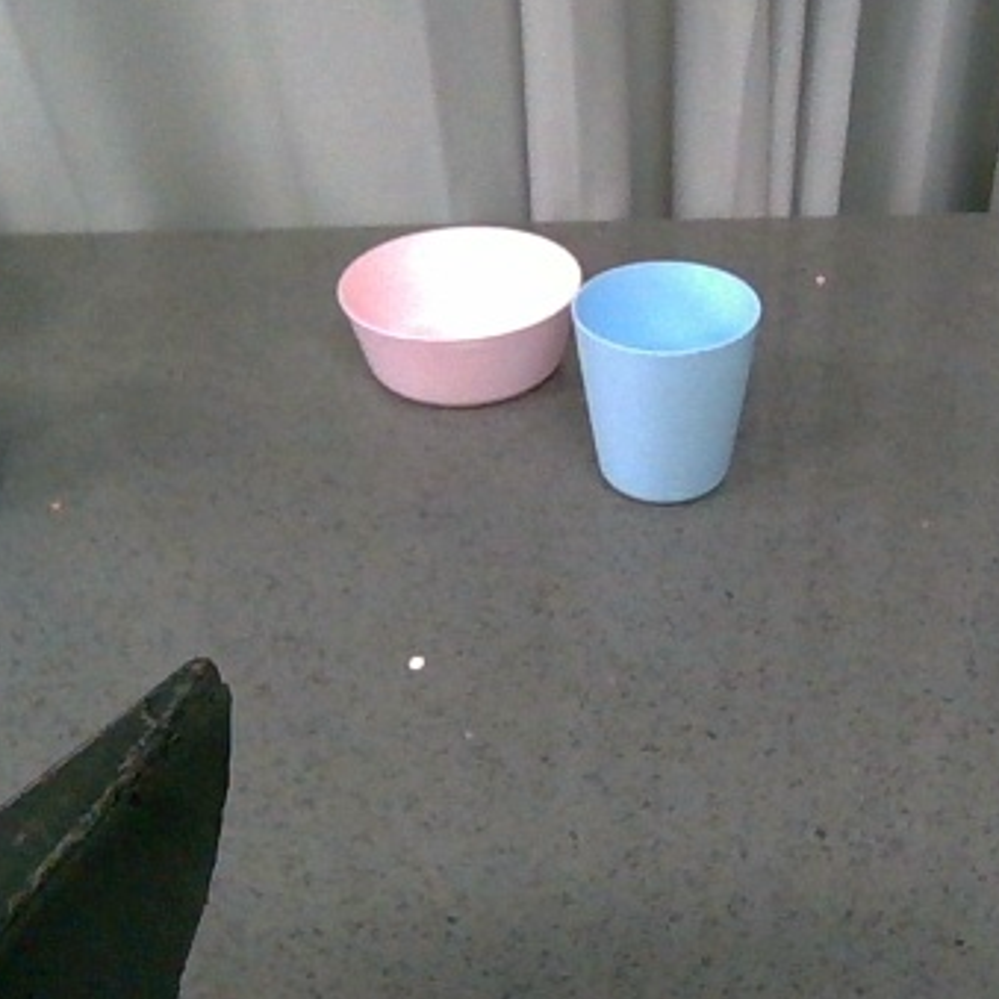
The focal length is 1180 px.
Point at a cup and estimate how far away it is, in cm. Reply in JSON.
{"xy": [676, 422], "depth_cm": 47.0}
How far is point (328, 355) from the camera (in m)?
0.607
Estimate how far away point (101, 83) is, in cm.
70.1
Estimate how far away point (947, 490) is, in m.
0.503
